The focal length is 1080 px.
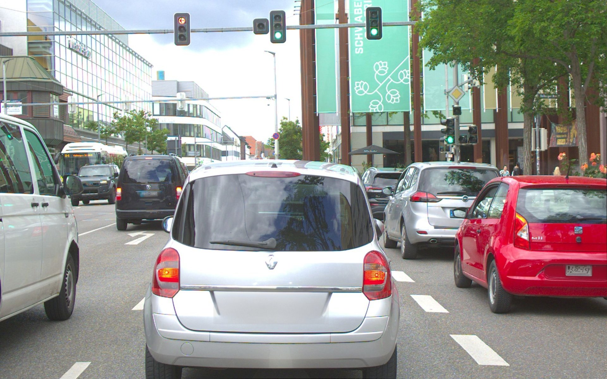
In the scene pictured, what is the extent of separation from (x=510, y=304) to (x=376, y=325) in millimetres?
4868

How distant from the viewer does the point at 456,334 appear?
1003 centimetres

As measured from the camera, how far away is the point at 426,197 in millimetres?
17703

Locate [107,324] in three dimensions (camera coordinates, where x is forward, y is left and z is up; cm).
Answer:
(1045, 187, -133)

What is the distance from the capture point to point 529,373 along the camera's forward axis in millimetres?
8152

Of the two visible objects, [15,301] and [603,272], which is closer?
[15,301]

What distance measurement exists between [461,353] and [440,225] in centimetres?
851

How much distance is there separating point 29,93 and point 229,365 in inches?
2697

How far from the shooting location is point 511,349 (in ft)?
30.8

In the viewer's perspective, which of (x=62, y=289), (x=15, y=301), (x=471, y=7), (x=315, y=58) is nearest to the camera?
(x=15, y=301)

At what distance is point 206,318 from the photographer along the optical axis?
6622mm

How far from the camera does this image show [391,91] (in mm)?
64808

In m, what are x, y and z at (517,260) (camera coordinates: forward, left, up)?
(11.04, -2.20, -0.76)

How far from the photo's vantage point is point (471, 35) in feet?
84.7

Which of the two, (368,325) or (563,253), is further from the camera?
(563,253)

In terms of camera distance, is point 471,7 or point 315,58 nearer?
point 471,7

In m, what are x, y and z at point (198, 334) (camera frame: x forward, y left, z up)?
(6.66, 0.63, -0.91)

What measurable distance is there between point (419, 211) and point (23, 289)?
33.5 feet

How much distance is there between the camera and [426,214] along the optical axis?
17527mm

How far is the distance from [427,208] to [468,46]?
9.22 meters

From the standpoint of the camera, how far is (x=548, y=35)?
21.4m

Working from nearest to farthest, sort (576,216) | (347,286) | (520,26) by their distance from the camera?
1. (347,286)
2. (576,216)
3. (520,26)

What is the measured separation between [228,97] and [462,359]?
57.1m
